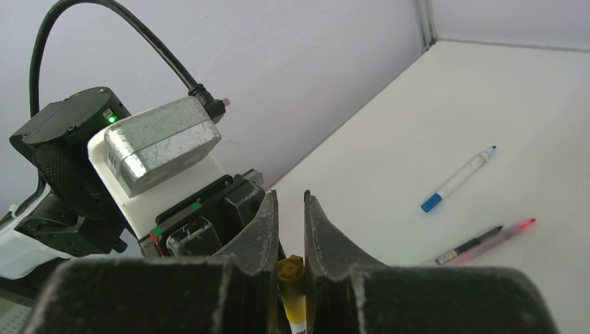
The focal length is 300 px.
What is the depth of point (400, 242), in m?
0.46
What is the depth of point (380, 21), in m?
0.78
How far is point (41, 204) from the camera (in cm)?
22.4
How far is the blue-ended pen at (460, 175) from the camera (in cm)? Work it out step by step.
True size ≈ 16.4 cm
Endpoints: (422, 210), (495, 145)
Size in pixels = √((495 − 422)² + (210 − 145)²) = 98 px
Distance from the camera = focal length × true size / size in pixels = 300 × 16.4 / 98 = 50.2 cm
